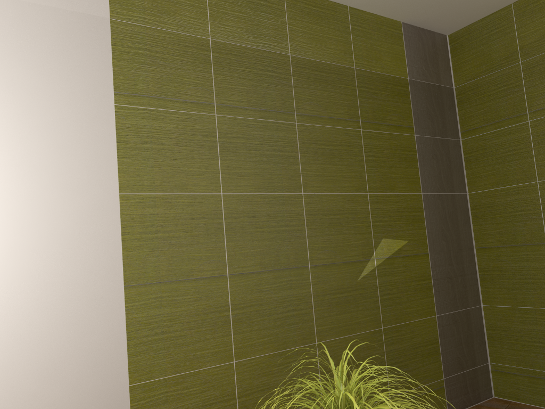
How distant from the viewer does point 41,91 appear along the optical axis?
78.8 inches

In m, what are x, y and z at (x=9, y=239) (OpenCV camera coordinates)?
(-1.04, 0.14, 1.87)

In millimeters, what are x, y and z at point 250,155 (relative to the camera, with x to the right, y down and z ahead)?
(-116, -265, 2545)

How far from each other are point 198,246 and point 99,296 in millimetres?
509

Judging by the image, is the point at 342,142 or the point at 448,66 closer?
the point at 342,142

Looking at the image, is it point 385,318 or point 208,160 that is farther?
point 385,318

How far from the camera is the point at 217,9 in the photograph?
255 cm

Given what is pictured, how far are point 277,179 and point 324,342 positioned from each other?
954 mm

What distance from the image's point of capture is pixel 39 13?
204 centimetres

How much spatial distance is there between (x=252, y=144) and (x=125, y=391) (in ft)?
4.44

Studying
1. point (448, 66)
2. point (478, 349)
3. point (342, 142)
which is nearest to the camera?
point (342, 142)

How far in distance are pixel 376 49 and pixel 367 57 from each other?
0.12m

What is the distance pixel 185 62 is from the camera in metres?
2.40

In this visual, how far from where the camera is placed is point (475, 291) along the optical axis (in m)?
3.47

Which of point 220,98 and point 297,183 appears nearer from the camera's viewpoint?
point 220,98

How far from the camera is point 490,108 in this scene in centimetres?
342

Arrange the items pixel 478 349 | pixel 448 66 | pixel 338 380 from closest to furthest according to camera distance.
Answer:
pixel 338 380
pixel 478 349
pixel 448 66

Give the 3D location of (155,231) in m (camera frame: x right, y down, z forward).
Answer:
(-0.55, 0.13, 2.20)

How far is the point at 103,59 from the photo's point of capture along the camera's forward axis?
2168mm

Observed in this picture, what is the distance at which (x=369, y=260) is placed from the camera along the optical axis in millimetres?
2925

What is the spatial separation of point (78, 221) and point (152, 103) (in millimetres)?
662

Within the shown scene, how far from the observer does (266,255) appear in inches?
99.1

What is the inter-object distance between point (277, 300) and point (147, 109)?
117 cm
